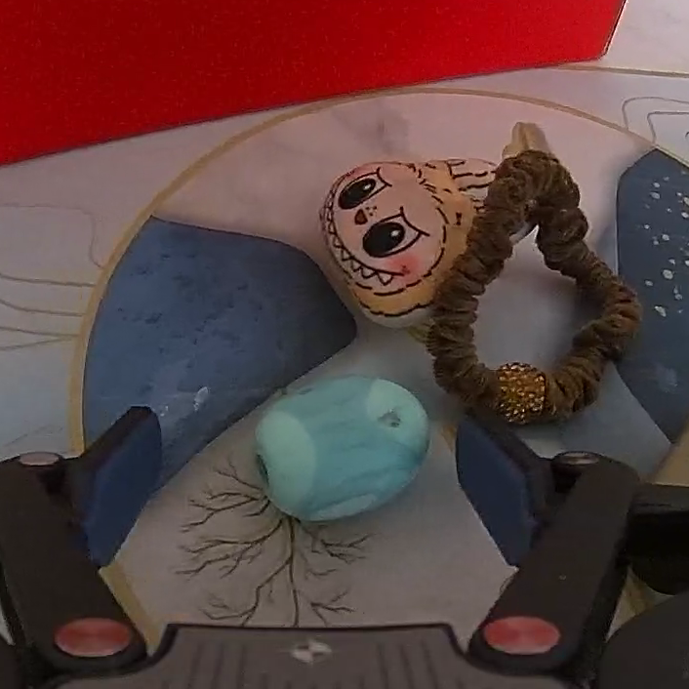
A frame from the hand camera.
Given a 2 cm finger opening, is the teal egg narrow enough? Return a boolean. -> false
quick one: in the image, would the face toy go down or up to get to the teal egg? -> down
